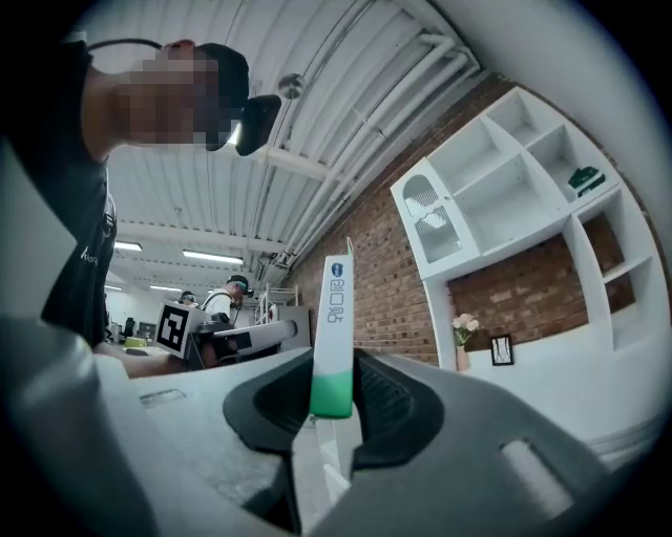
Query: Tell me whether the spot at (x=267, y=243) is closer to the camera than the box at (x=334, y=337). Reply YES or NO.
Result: NO.
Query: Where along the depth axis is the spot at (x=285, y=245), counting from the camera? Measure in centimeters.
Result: 320.7 cm.
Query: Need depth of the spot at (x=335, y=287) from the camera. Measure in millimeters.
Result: 116 mm.
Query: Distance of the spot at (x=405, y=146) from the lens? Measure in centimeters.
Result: 125.9 cm.
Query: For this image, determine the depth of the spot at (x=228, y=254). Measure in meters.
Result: 3.329 m.
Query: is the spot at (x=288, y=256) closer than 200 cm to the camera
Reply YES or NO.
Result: NO.
